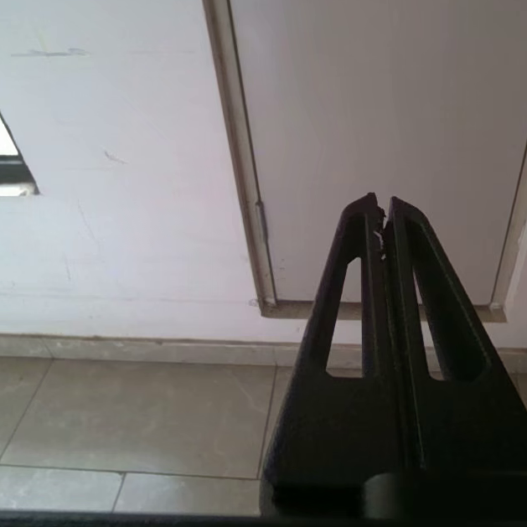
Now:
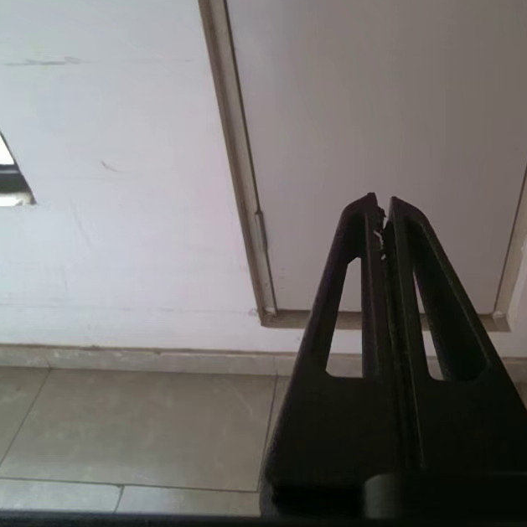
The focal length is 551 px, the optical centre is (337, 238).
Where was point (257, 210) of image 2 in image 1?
[258, 201]
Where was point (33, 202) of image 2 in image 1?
[36, 192]
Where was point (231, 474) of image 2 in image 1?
[232, 462]
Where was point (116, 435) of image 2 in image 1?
[117, 423]
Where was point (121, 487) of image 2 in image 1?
[123, 474]
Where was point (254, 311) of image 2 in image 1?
[254, 301]
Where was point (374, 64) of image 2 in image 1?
[374, 56]
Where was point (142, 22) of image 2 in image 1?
[145, 13]
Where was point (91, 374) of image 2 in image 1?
[93, 364]
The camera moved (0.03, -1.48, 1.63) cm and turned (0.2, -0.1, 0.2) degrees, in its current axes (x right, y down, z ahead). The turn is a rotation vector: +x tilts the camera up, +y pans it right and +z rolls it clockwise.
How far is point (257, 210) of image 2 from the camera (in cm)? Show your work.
Match in image 1: (258, 201)
Lens distortion: small
With the camera's turn undone = (258, 201) rotated by (-0.2, 0.1, -0.2) degrees = (259, 203)
Parallax in y = 203 - 210 = -7 px, too small to triangulate
Depth ~ 110.8 cm
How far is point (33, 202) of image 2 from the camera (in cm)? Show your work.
Match in image 1: (36, 192)
Lens distortion: small
With the camera's turn undone = (36, 192) rotated by (-0.2, 0.1, -0.2) degrees = (37, 195)
Parallax in y = 195 - 202 = -7 px, too small to triangulate
Depth ~ 110.5 cm
